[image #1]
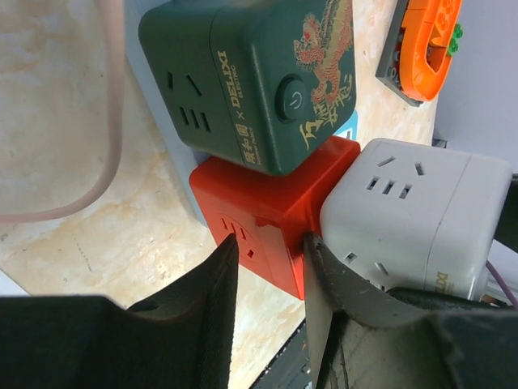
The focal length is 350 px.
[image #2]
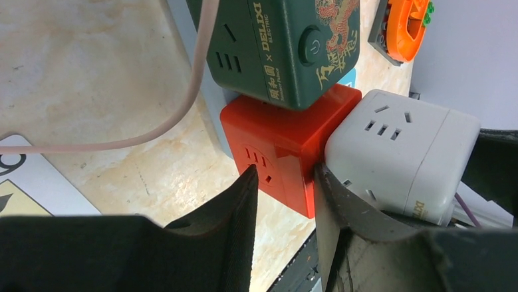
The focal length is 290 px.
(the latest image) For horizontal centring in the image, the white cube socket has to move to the left.
